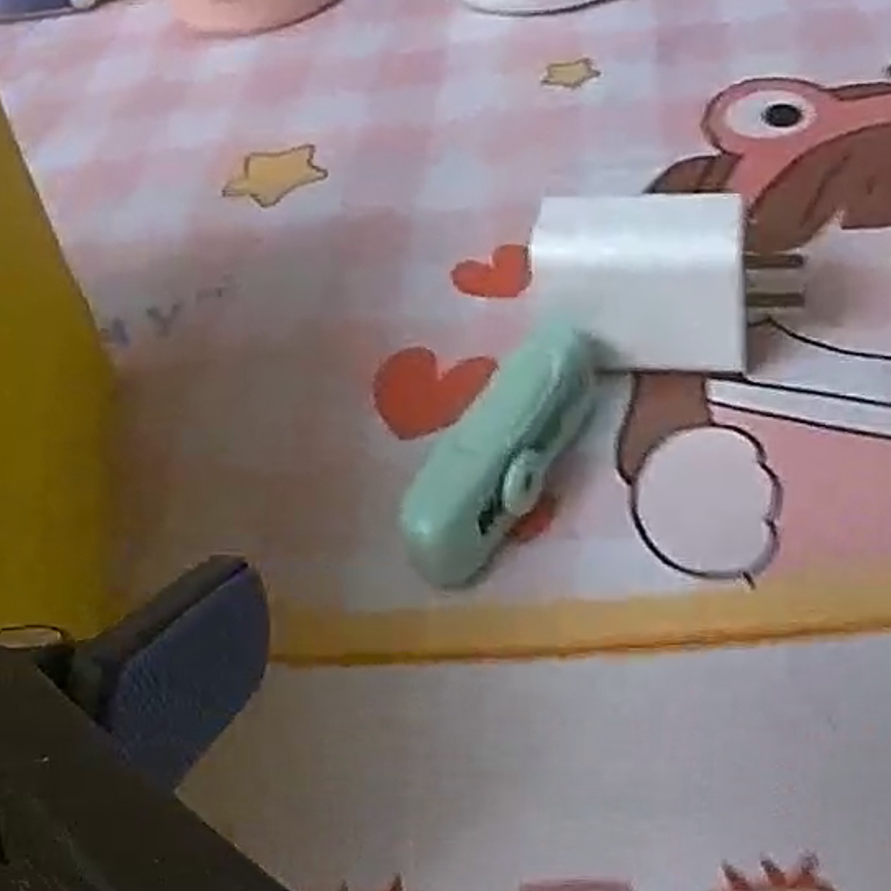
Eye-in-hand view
A horizontal line sweeps down the photo from the top edge. Which of the white plug charger or the mint green clip-like gadget does it touch first? Answer: the white plug charger
If the white plug charger is the target, which direction of camera turn would worsen the aim, left or right? Answer: left
Which way would a fan aimed from the white plug charger at the mint green clip-like gadget push the air, left or right as seen by the camera? Answer: left
